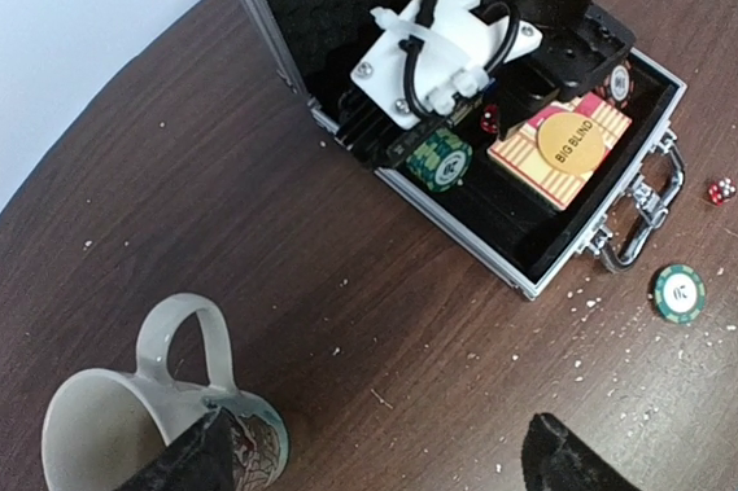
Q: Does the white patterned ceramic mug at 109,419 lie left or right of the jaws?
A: Left, as far as I can tell.
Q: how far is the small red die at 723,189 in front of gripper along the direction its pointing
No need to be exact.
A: That'd be 17 cm.
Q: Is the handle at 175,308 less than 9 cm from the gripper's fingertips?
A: no
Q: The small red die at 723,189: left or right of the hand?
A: It's right for the small red die at 723,189.
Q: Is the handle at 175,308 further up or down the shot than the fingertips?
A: The handle at 175,308 is further up in the shot.
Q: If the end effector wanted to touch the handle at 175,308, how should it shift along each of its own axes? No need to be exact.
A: It's 9 cm to the left, 3 cm down and 9 cm forward.
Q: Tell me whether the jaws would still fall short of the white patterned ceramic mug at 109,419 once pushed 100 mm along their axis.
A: no
